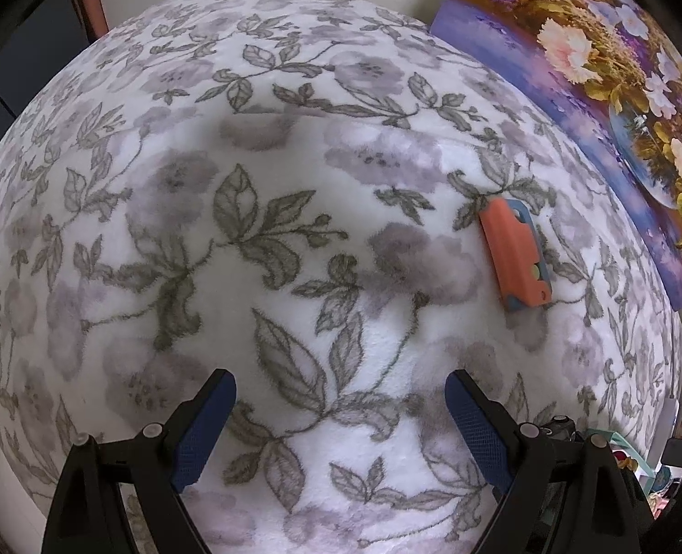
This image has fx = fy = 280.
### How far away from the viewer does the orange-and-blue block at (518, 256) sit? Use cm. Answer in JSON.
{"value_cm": 14.2}

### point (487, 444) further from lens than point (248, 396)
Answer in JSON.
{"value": false}

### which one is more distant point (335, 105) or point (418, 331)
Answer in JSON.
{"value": "point (335, 105)"}

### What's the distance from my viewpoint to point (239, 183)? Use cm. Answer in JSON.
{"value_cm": 15.1}

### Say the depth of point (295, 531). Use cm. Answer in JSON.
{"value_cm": 10.5}

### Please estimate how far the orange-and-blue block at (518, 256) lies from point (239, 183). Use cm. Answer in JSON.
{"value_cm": 16.9}

